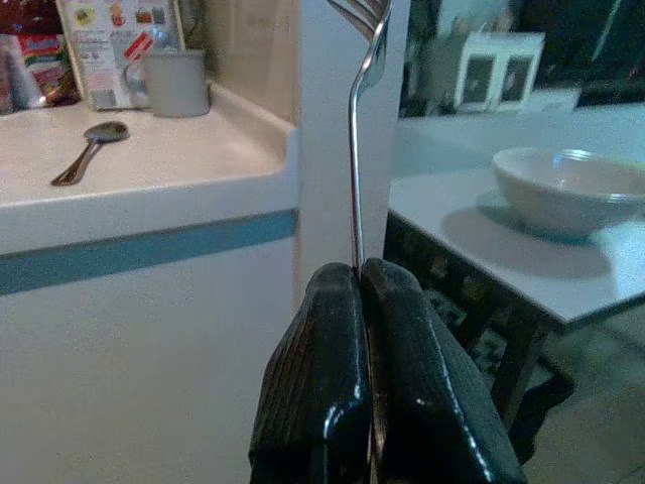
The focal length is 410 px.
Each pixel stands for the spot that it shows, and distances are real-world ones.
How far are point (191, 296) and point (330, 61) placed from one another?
9.13 inches

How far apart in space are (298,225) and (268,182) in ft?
0.181

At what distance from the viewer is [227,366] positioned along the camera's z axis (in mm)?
425

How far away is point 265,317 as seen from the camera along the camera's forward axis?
0.416 metres

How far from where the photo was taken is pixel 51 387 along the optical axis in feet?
1.160

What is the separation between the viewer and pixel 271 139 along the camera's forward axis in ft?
1.182

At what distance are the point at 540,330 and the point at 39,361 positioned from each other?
417 mm

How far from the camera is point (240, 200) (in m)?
0.333

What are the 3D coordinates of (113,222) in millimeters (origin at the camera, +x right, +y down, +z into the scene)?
(-155, -17, 298)

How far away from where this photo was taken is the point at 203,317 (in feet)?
1.259

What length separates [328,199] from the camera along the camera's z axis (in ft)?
1.220

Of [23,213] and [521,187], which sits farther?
[521,187]

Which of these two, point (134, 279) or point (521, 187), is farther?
point (521, 187)

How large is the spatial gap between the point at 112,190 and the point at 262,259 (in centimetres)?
13.9

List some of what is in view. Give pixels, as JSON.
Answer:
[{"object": "fork", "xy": [355, 151]}]

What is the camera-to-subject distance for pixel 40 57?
1.856 feet

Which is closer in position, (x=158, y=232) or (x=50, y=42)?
(x=158, y=232)

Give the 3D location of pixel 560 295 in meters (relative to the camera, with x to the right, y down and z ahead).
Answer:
(0.199, 0.042, 0.345)
